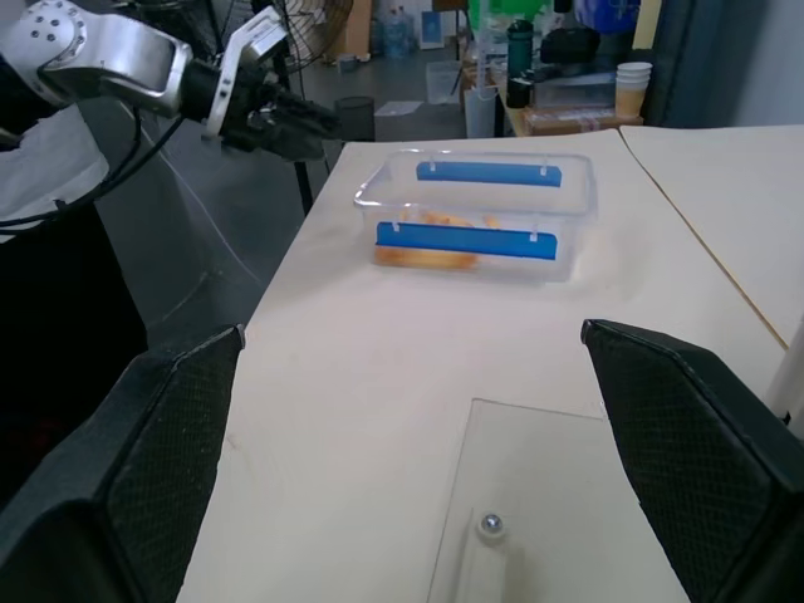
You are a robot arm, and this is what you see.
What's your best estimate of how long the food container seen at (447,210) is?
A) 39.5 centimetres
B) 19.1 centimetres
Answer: B) 19.1 centimetres
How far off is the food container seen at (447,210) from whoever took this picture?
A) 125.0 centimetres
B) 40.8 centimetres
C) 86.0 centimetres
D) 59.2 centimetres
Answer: B) 40.8 centimetres
